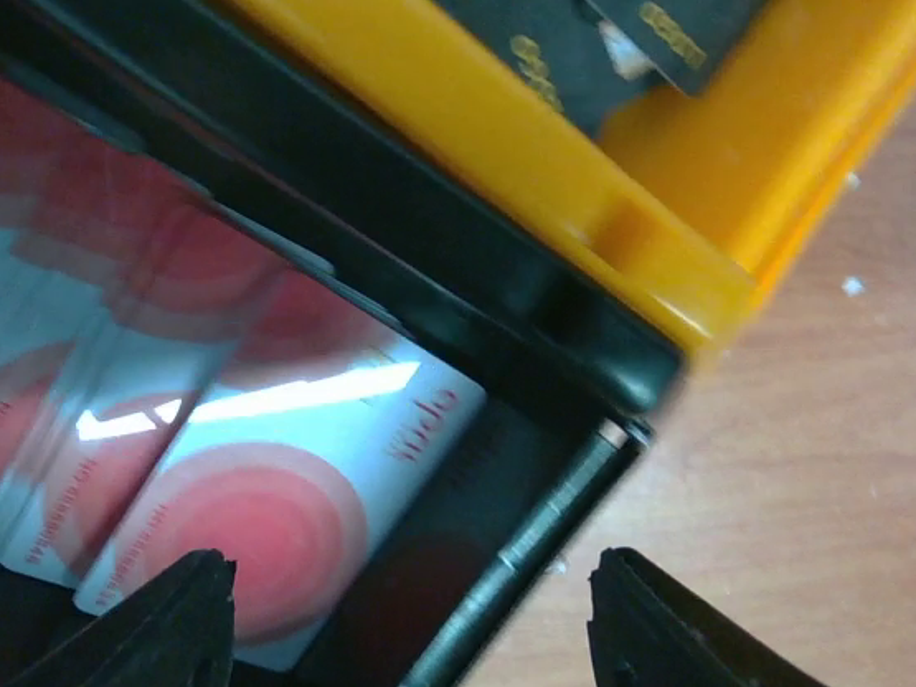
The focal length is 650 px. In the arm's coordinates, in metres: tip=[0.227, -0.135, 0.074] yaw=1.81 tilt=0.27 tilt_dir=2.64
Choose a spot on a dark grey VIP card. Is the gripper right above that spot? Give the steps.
Dark grey VIP card: pixel (675, 4)
Going straight down, the gripper lands at: (360, 436)
Error right in the image ~ 0.061 m
Error up in the image ~ 0.092 m
Image right, in the arm's axes = (cos(yaw), sin(yaw)) = (cos(1.81), sin(1.81)) = (-0.237, 0.972)
Image up, in the arm's axes = (-sin(yaw), cos(yaw)) = (-0.972, -0.237)
Move = error right * image right + error up * image up = 0.061 * (-0.237, 0.972) + 0.092 * (-0.972, -0.237) = (-0.104, 0.037) m
Target = tip + move = (0.227, -0.135) + (-0.104, 0.037) = (0.123, -0.098) m
Distance to move = sqrt((-0.104)**2 + 0.037**2) = 0.110 m
Lined up (within 0.02 m)? 0.110 >= 0.02, so no
